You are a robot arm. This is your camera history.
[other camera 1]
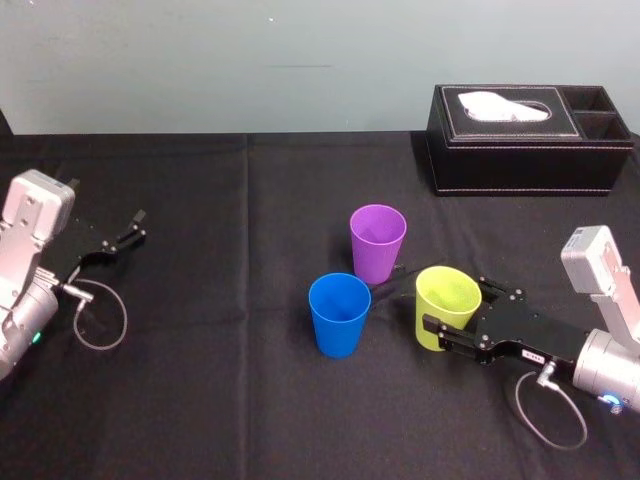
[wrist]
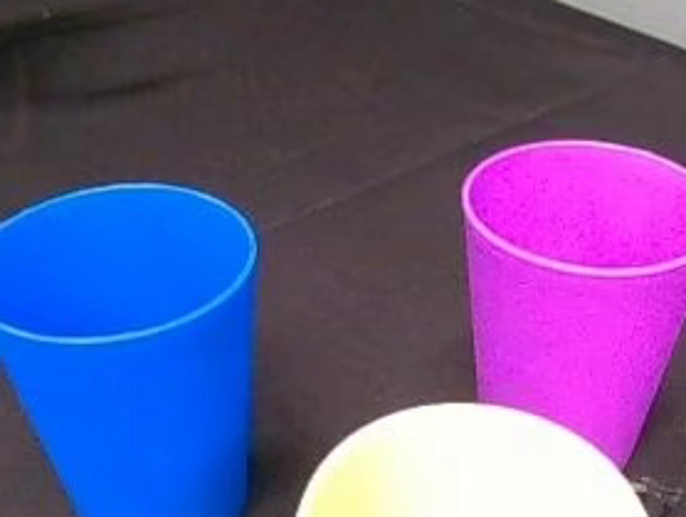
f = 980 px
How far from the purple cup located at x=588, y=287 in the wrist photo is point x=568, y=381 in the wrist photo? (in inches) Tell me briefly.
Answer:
~1.2 inches
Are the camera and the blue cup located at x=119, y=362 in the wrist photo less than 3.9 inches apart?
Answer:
No.
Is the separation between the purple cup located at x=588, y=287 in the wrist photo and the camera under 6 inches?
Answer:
No.
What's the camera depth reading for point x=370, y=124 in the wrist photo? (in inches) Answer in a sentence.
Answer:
The depth is 18.0 inches.
